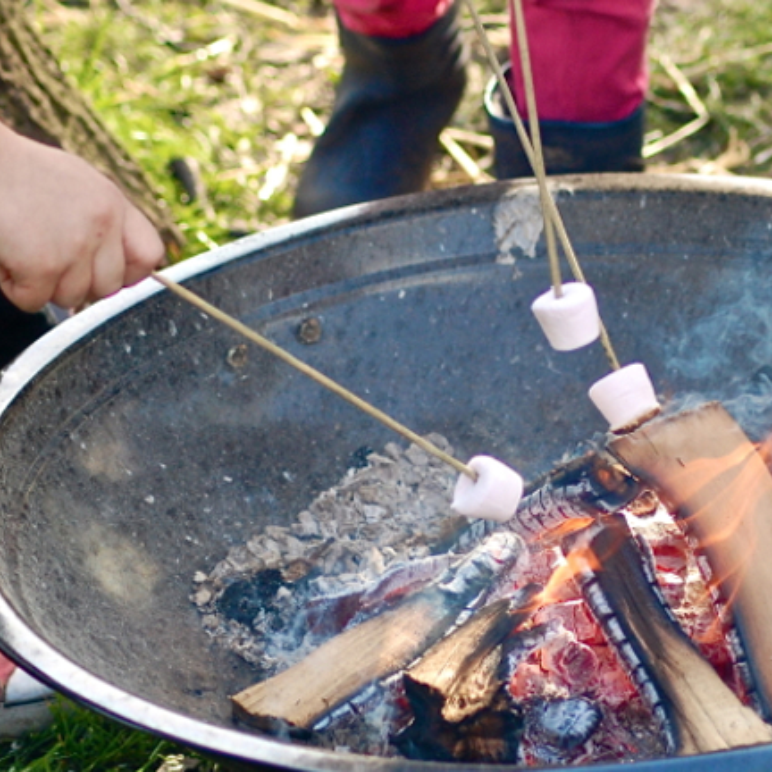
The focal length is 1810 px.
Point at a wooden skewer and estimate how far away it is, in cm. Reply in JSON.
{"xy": [315, 374], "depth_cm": 81.7}
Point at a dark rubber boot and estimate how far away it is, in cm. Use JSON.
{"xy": [565, 143], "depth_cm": 109.8}
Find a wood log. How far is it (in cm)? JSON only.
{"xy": [744, 549], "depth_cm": 82.4}
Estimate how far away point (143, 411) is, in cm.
89.0
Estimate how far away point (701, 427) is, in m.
0.84
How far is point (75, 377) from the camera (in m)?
0.86
